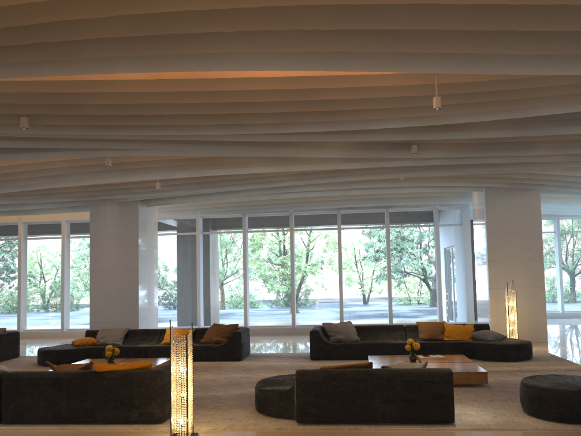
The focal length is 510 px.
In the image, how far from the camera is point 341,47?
4637 mm

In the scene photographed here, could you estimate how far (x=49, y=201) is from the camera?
39.9 ft

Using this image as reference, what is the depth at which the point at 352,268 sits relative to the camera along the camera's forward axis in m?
14.6

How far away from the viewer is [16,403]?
5.74 metres

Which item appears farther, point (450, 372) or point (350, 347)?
point (350, 347)

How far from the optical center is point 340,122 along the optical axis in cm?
678

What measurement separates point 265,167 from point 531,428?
604 centimetres

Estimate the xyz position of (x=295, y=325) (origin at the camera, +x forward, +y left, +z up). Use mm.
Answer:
(14567, -157, -3086)

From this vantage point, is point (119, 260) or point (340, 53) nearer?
point (340, 53)

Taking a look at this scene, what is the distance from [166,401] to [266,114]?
3687 mm

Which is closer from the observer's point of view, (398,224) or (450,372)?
(450,372)

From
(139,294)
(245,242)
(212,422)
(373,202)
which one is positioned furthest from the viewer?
(245,242)

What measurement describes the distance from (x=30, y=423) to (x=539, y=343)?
10.0 metres

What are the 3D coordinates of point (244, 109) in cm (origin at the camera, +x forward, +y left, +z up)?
(655, 58, 136)

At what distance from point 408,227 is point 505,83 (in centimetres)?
868

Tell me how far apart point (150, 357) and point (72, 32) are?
6967mm

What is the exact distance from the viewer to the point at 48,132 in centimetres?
675

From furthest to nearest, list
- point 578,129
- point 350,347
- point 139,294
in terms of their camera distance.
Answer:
point 139,294 → point 350,347 → point 578,129

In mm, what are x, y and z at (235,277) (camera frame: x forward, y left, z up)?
(15023, 1617, -1749)

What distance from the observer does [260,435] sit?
16.7 ft

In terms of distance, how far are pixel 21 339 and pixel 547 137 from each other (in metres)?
14.8

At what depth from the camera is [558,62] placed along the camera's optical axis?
16.5 ft

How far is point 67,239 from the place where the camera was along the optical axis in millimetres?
15734
